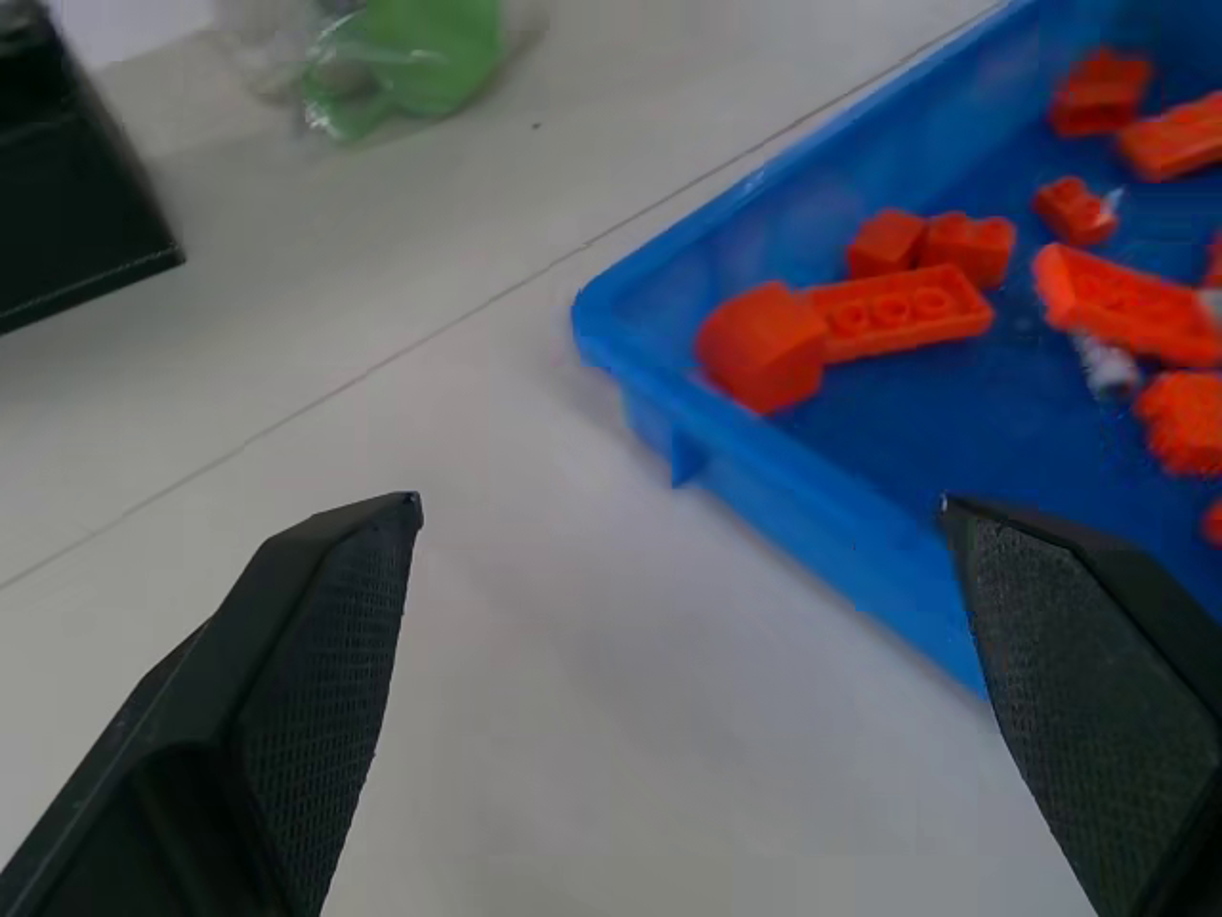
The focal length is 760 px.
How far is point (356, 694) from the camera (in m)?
0.078
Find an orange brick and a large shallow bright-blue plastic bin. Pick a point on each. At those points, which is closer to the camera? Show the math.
Orange brick: at (961, 239), depth ≈ 27.2 cm
Large shallow bright-blue plastic bin: at (842, 478), depth ≈ 18.1 cm
Compare the depths: 18.1 < 27.2
Closer to the camera: large shallow bright-blue plastic bin
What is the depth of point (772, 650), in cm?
20.8
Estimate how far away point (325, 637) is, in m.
0.071
